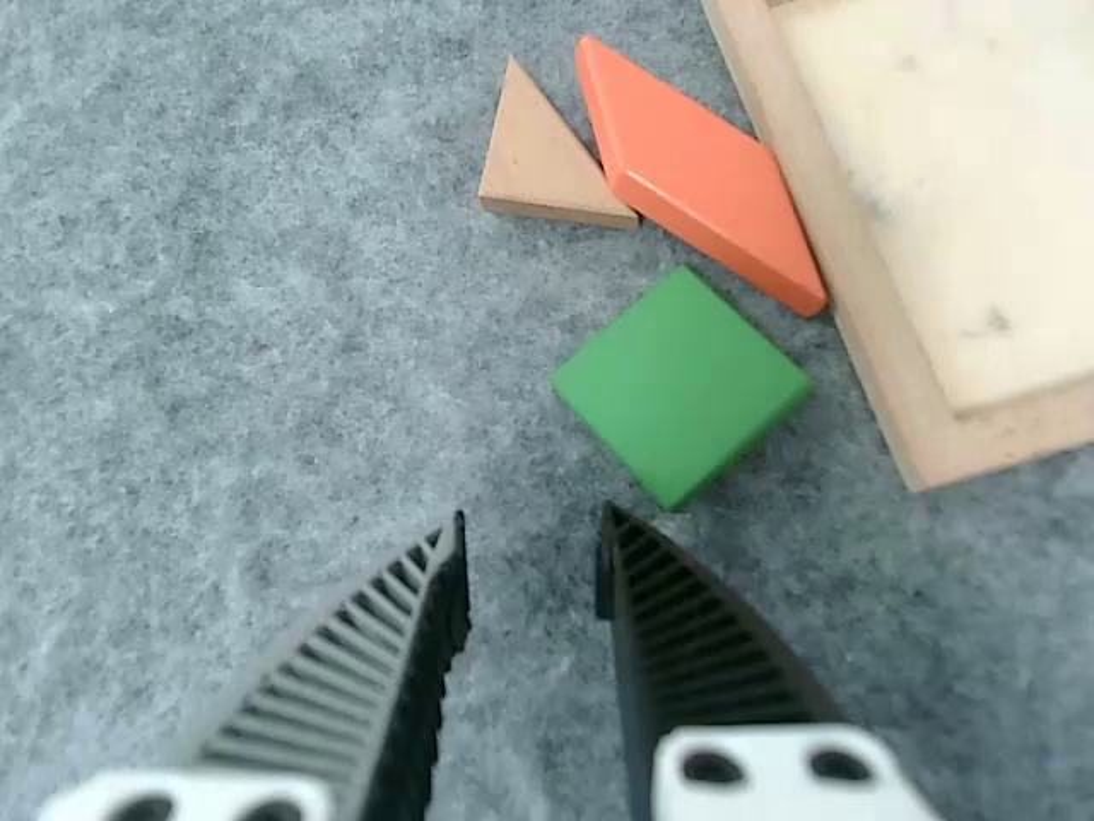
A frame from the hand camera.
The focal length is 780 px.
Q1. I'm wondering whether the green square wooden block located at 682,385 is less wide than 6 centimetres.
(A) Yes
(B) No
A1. A

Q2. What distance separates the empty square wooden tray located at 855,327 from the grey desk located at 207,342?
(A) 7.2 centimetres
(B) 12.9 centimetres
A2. B

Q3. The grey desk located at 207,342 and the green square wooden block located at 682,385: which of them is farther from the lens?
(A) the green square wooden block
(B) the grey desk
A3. B

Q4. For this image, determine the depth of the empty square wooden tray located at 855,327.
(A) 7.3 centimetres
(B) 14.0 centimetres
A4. B

